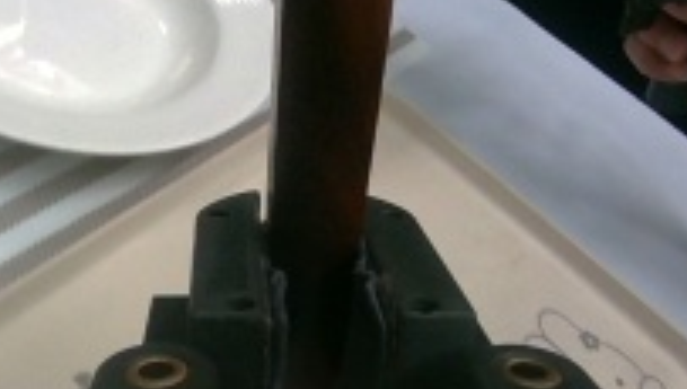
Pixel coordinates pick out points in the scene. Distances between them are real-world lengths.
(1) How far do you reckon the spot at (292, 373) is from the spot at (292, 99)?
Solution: ~3.6 cm
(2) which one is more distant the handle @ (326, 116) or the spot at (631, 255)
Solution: The spot at (631, 255) is more distant.
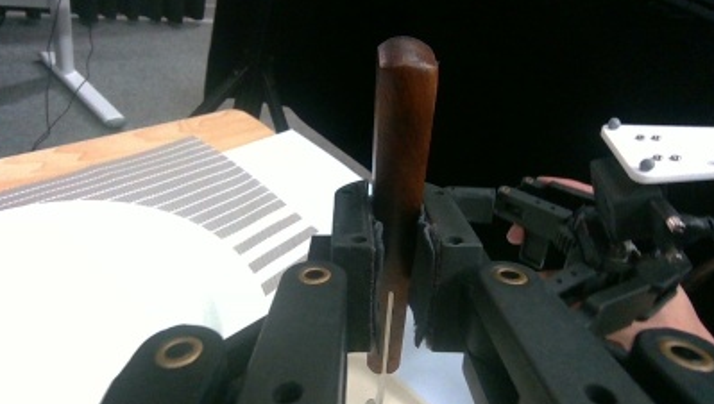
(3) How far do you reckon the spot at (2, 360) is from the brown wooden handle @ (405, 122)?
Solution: ~26.2 cm
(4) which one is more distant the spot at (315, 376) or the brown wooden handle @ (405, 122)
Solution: The brown wooden handle @ (405, 122) is more distant.
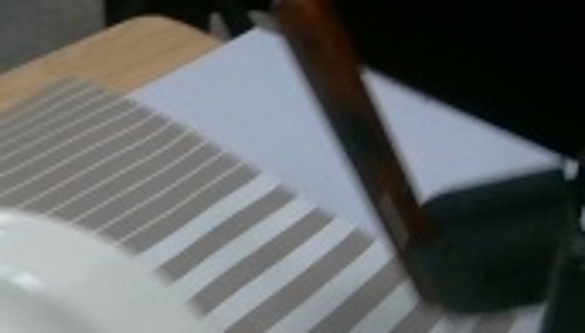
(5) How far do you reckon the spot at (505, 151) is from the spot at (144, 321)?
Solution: ~24.7 cm
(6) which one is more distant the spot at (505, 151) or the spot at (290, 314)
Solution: The spot at (505, 151) is more distant.
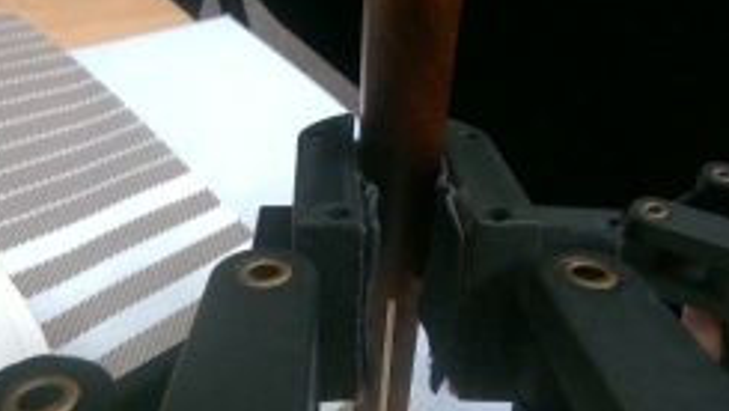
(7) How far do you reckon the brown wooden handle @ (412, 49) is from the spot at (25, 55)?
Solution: ~29.7 cm
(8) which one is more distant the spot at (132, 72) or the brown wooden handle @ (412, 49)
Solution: The spot at (132, 72) is more distant.
